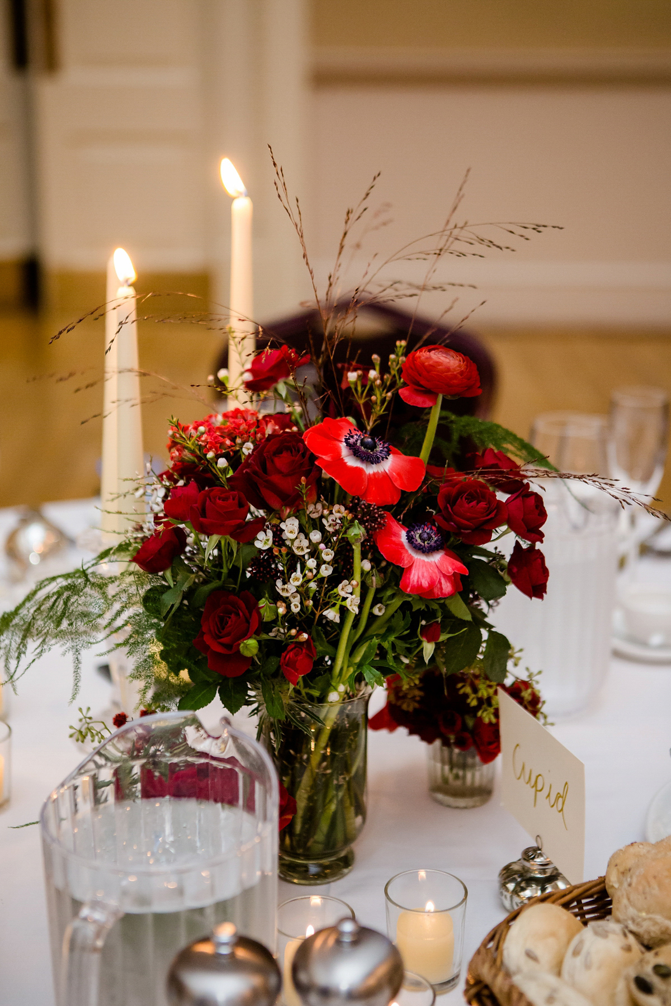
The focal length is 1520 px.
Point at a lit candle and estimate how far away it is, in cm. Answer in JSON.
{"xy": [121, 403], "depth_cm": 122.6}
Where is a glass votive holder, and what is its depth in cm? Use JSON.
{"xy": [428, 924], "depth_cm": 103.0}
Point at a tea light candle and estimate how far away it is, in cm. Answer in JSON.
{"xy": [426, 943], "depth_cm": 103.6}
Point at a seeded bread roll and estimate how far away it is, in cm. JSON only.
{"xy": [539, 939], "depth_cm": 95.2}
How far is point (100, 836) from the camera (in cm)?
99.0
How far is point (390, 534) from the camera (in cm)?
102.7
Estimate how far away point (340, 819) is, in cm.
114.1
